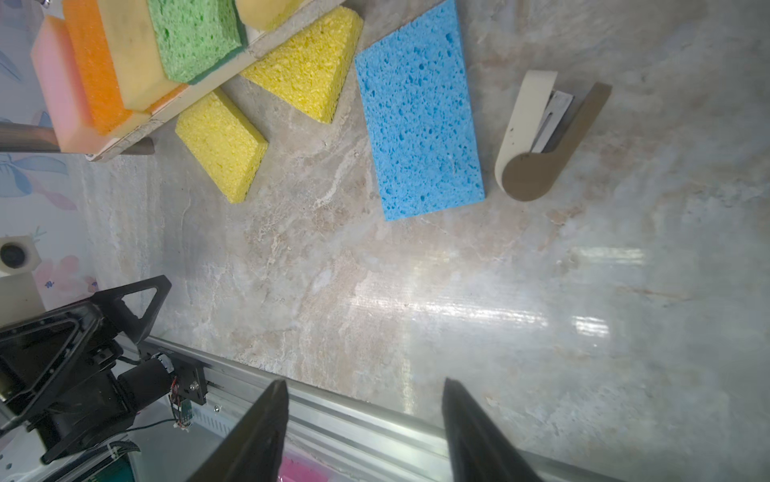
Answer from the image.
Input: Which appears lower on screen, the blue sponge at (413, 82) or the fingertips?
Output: The fingertips.
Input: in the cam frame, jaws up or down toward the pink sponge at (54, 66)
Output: Up.
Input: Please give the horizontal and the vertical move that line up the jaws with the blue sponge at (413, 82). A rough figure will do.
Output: Right: 3 centimeters; up: 10 centimeters.
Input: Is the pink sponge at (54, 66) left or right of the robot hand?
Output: Left.
